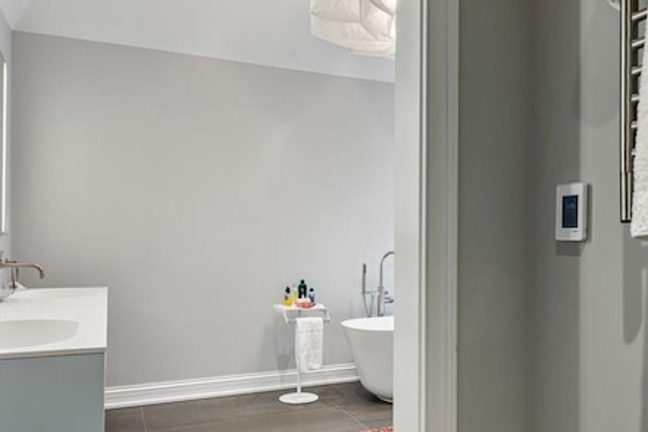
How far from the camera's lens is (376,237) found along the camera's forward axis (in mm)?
4491

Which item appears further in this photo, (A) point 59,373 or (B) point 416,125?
(A) point 59,373

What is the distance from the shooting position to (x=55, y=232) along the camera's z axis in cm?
372

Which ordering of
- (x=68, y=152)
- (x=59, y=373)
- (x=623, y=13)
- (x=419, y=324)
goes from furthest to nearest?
(x=68, y=152), (x=59, y=373), (x=419, y=324), (x=623, y=13)

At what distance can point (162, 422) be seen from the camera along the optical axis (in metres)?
3.52

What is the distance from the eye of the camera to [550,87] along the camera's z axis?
125 centimetres

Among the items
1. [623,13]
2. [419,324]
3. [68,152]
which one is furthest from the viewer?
[68,152]

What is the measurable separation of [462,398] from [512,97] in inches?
25.5

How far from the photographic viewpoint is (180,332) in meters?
3.98

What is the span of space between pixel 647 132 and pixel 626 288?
0.34 metres

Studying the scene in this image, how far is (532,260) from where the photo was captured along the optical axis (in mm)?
1285

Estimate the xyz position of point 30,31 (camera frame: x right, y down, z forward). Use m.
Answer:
(-1.68, -1.06, 3.67)

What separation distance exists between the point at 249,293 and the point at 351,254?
0.79 m

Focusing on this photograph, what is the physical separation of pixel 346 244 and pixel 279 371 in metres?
0.99

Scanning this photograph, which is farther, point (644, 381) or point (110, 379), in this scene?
point (110, 379)

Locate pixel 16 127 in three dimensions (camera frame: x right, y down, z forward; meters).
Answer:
(-1.74, -0.51, 3.65)

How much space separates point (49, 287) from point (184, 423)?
1125mm

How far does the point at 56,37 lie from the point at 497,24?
3185 millimetres

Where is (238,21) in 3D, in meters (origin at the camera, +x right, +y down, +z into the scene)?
(-0.53, -1.24, 3.92)

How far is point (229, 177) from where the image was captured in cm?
409

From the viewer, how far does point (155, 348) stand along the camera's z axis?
3.92 metres

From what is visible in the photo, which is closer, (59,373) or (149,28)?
(59,373)

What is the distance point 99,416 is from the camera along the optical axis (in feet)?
6.13
